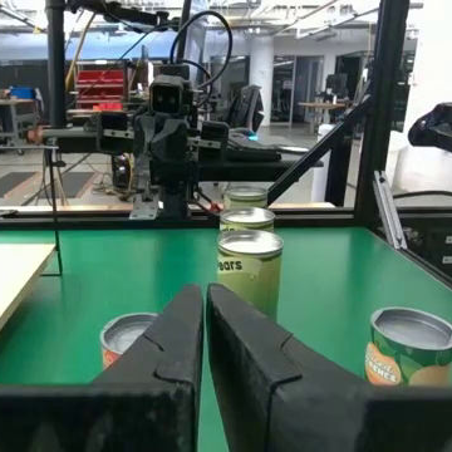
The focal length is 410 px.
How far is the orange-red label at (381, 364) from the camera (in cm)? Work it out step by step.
Real span ≈ 2.7 cm
Endpoints: (365, 364), (397, 364)
Span in pixels = 397 − 365 = 32 px
Distance from the camera = focal length × real span ÷ span in pixels = 410 × 2.7 ÷ 32 = 34.6 cm
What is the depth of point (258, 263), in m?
0.43
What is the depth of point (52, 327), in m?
0.45
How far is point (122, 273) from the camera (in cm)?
57.7
